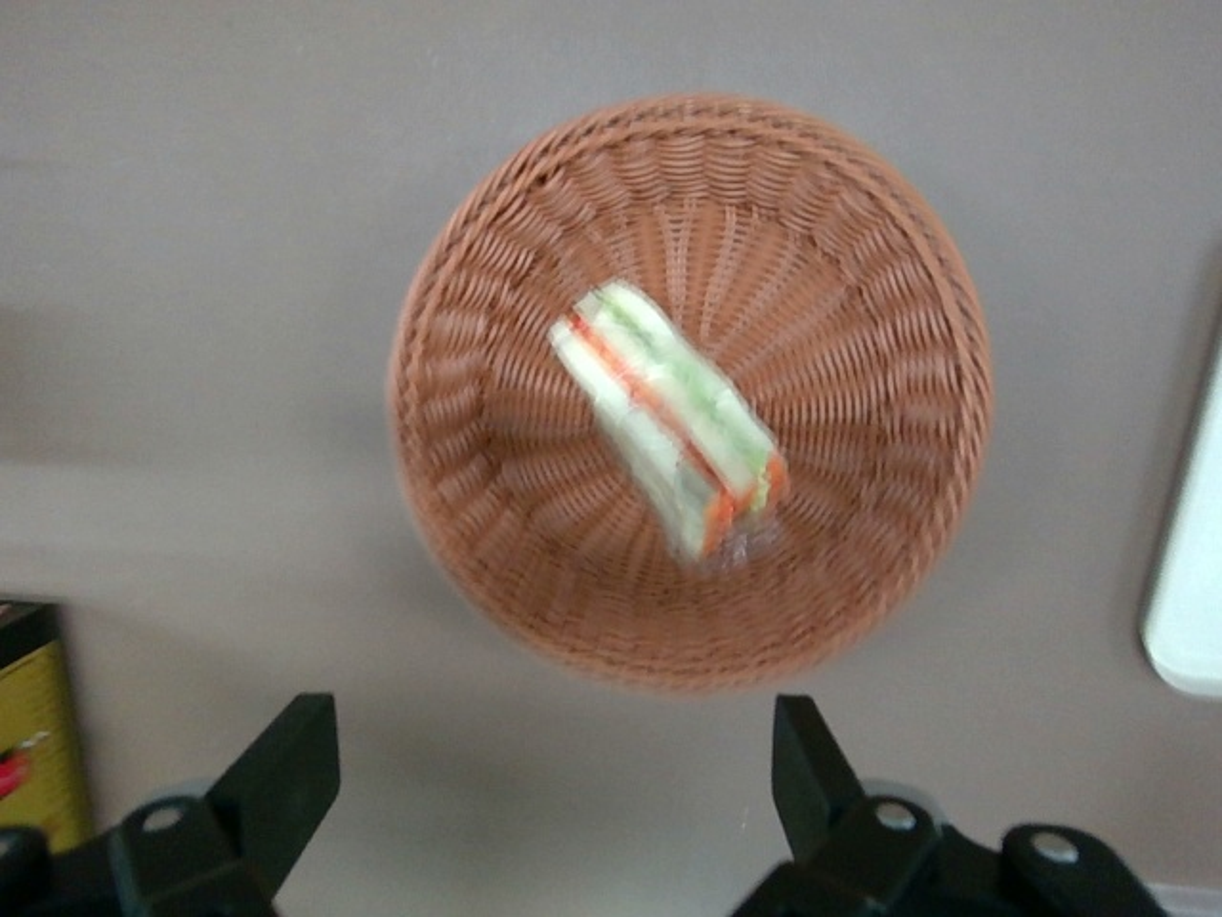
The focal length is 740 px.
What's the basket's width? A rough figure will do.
The breadth of the basket is about 290 mm.
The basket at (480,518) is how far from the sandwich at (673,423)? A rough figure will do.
As the crow flies, the sandwich to the basket is 141 mm.
